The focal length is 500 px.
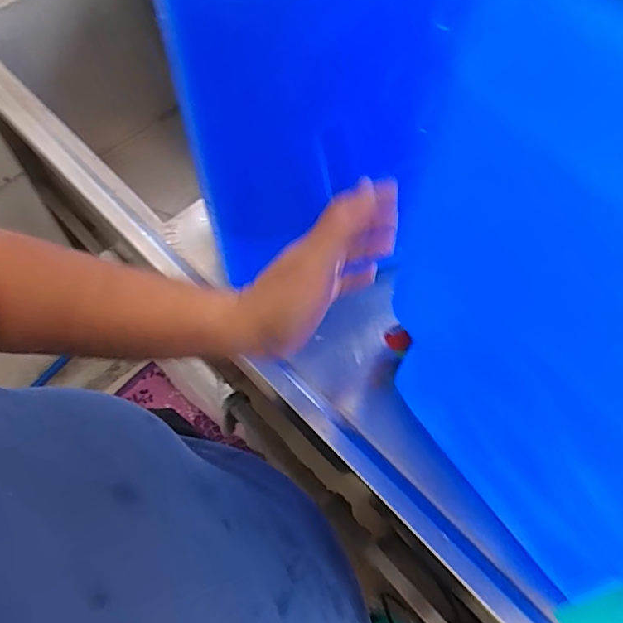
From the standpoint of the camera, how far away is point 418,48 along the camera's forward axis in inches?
13.45

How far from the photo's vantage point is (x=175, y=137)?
1.25 metres

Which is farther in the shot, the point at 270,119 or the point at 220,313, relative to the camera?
the point at 270,119

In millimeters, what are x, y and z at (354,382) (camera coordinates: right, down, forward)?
(46, 81, 573)

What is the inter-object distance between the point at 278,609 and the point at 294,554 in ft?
0.20

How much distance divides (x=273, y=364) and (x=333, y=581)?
0.843 ft

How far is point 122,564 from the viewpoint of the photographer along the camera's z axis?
0.571 ft

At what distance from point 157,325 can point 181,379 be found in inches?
25.17

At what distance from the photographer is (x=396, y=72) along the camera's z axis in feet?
1.15

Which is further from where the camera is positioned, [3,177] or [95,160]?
[3,177]

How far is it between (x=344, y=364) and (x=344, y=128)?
10.49 inches

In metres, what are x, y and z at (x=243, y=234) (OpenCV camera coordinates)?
(-0.065, -0.069, 0.465)

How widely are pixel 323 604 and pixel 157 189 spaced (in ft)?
3.88

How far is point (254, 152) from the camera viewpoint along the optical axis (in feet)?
1.32

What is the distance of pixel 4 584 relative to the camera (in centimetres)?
15.2

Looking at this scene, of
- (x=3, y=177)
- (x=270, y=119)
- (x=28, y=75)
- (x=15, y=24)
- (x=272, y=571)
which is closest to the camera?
(x=272, y=571)

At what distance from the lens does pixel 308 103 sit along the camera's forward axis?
14.37 inches

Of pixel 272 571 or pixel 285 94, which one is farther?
pixel 285 94

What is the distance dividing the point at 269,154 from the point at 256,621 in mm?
322

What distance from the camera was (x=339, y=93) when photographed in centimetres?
36.0

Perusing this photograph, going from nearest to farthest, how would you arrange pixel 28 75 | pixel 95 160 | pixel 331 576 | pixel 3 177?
pixel 331 576 → pixel 95 160 → pixel 28 75 → pixel 3 177

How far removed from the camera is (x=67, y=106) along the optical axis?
3.579ft

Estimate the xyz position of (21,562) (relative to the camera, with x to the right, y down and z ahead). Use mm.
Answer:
(-98, 85, 157)
